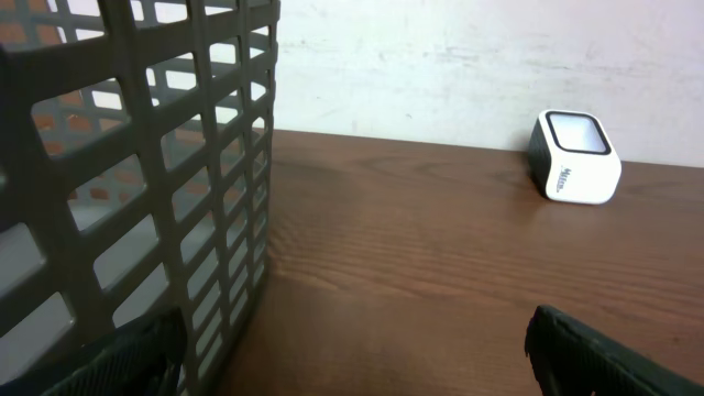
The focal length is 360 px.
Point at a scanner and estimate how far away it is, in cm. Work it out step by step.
Position in the image: (573, 157)
Edges: (528, 153), (620, 161)
Span in pixels = √((620 − 528)² + (161 − 153)²) = 92 px
True span ≈ 11.7 cm
Distance from the camera = focal length × true span ÷ span in pixels = 360 × 11.7 ÷ 92 = 45.8 cm
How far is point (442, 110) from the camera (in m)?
0.572
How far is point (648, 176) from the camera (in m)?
0.544
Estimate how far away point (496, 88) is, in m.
0.546
